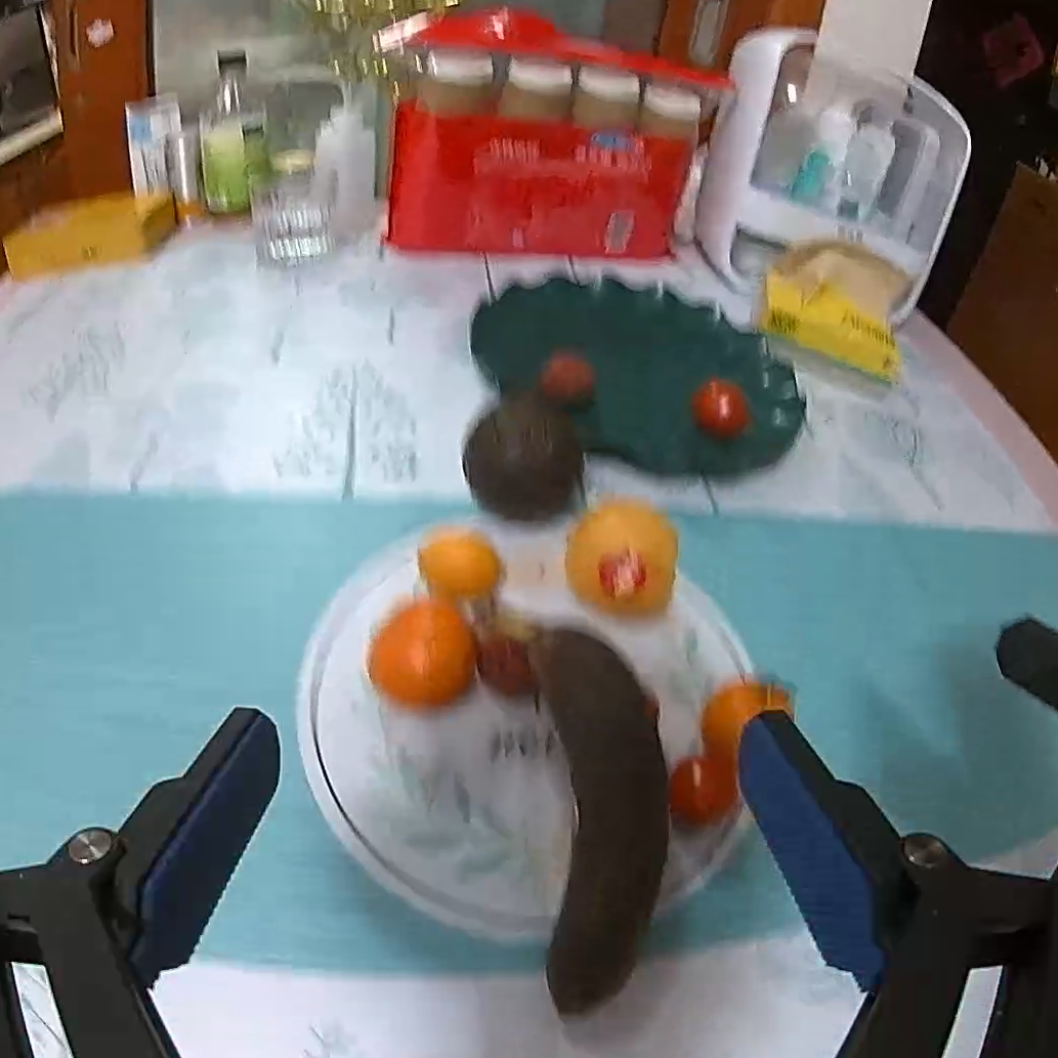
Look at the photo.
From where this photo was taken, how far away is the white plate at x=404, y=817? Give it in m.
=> Depth: 0.221 m.
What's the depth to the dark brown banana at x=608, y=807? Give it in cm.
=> Roughly 19.6 cm.
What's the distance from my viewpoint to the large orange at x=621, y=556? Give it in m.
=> Roughly 0.263 m.
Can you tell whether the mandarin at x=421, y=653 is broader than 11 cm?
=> no
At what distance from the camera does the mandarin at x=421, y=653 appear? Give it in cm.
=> Estimated at 22.9 cm.
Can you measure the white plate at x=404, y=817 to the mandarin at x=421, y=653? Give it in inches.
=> About 2.5 in, straight-line.
